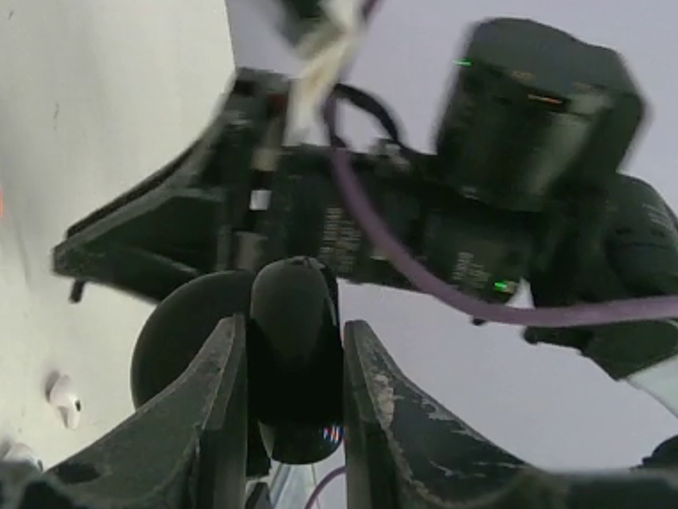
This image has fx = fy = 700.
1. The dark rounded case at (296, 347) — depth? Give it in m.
0.141 metres
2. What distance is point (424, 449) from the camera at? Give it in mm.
82 millimetres
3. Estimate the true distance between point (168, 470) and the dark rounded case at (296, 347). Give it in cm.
7.0 centimetres
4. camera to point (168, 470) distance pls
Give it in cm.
7.2 centimetres
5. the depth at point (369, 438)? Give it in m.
0.087 metres
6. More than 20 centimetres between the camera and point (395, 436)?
no
